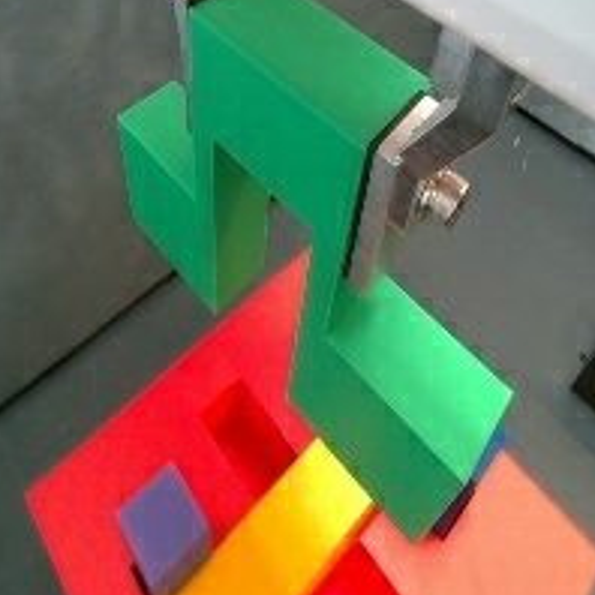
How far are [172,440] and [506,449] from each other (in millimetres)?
243

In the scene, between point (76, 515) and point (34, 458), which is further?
point (34, 458)

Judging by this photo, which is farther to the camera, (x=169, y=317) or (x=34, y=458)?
(x=169, y=317)

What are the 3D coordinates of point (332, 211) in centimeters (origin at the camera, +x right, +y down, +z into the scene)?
(0.9, -1.7, 12.3)

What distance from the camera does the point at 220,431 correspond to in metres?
0.323

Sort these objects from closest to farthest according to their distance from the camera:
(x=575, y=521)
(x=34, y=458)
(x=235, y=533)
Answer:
(x=235, y=533) < (x=34, y=458) < (x=575, y=521)

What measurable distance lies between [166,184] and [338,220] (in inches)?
3.48

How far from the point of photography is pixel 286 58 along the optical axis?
0.122 m

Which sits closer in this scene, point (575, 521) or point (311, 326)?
point (311, 326)

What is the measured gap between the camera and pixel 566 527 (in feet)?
0.921

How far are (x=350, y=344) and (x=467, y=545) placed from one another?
167 millimetres

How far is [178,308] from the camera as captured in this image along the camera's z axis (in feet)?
1.296

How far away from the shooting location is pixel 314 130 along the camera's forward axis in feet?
0.380

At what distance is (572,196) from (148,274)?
434mm

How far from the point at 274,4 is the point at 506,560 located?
247mm

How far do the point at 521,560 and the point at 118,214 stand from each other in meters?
0.328

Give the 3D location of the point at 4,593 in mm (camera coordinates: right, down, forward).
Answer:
(-181, 137, 277)

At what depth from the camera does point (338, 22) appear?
0.437ft

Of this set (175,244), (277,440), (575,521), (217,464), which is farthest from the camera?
(575,521)

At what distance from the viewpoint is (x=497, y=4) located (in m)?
0.065

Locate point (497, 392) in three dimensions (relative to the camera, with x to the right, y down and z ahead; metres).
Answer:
(0.061, 0.022, 0.151)

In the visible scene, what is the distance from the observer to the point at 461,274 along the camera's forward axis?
44.4cm

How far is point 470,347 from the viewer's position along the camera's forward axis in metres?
0.404
